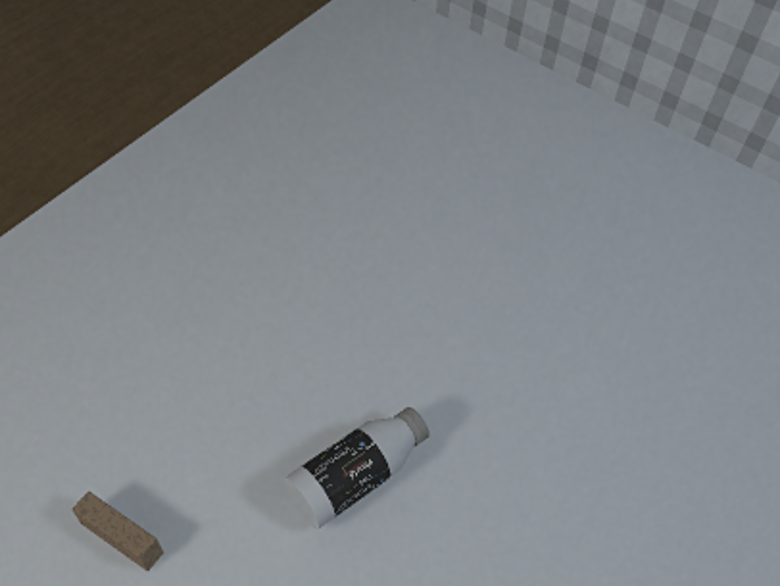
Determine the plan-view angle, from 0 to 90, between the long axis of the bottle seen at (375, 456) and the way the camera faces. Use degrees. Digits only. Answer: 48
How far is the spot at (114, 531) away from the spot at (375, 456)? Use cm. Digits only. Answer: 19.9
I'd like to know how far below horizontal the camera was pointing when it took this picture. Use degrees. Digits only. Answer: 53
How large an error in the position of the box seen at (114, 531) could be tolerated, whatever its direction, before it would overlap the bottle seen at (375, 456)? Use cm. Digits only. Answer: 10.1
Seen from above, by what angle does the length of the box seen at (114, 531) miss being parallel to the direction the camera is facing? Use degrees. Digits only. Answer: 60
